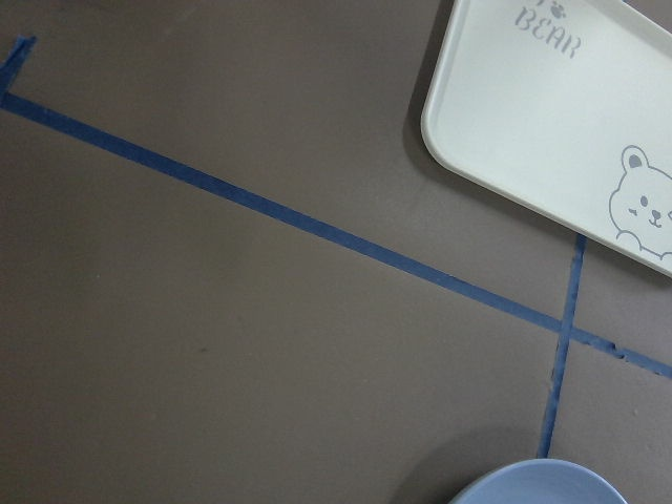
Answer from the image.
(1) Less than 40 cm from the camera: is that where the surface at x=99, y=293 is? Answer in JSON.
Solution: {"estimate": true}
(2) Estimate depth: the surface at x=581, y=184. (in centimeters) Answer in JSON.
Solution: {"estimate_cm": 38.9}
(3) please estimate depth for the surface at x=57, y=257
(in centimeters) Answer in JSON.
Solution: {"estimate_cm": 26.3}
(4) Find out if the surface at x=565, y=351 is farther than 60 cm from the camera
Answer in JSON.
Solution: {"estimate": false}
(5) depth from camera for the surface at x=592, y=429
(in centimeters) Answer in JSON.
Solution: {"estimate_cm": 36.5}
